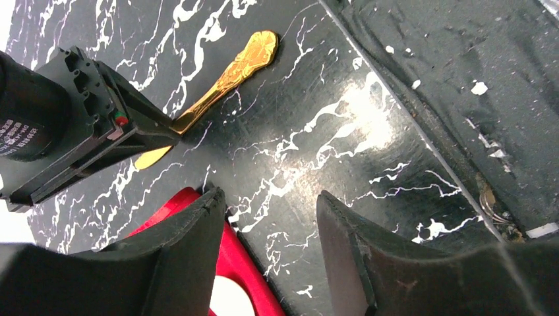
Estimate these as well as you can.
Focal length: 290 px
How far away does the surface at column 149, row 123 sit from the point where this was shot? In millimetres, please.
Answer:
It's roughly 221 millimetres from the lens.
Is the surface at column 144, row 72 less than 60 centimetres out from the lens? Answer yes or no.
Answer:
Yes
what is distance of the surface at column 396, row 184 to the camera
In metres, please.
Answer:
Its depth is about 0.172 metres.
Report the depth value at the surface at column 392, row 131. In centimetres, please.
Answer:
Depth: 17.0 centimetres.
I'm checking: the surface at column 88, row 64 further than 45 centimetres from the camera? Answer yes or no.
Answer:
No
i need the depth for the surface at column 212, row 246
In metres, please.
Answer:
It's 0.120 metres away.
